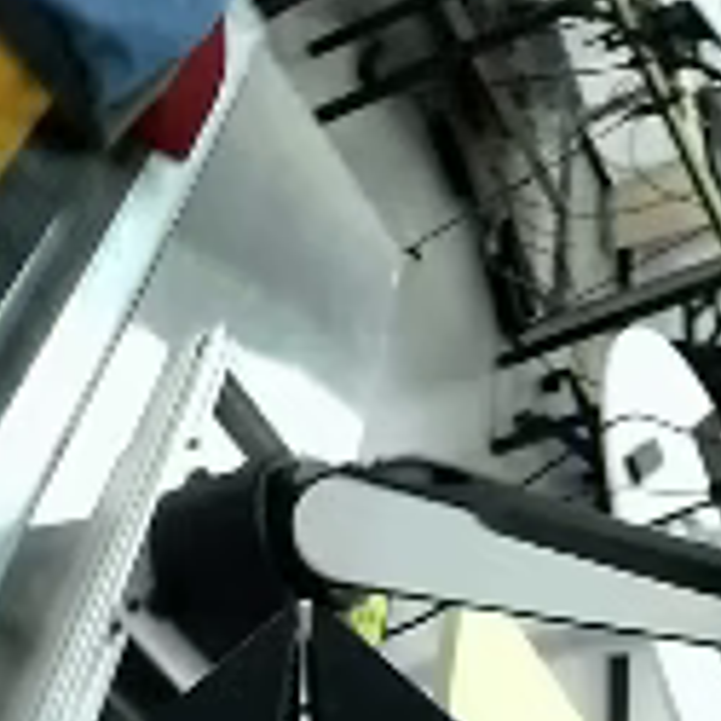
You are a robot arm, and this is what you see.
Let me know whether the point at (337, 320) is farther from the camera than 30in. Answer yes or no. Yes.
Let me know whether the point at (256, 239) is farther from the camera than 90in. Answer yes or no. No.
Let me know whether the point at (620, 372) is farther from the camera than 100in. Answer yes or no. No.
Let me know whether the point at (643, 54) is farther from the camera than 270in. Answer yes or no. No.
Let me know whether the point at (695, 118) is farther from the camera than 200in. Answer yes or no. No.
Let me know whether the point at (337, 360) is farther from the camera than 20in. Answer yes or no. Yes.
